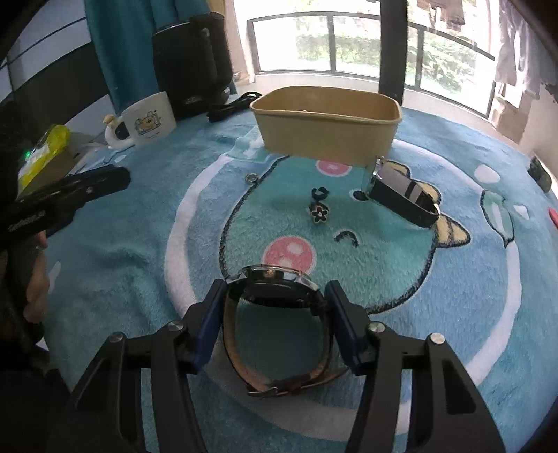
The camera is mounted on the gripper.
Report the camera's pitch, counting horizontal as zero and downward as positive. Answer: about 49°
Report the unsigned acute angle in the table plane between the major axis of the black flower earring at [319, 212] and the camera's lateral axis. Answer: about 81°
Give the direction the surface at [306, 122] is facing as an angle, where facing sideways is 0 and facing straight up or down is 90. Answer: about 8°
